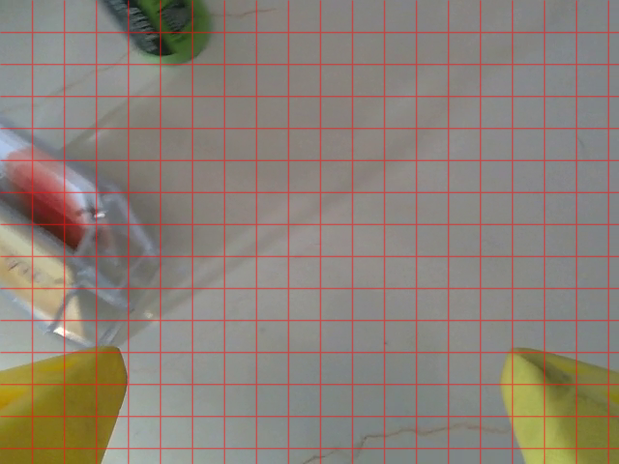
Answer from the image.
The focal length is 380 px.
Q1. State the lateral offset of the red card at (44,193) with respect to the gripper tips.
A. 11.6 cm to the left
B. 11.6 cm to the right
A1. A

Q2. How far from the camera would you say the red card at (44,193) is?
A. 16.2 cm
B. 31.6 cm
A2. A

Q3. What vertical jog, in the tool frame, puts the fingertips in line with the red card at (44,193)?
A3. 1.4 cm up

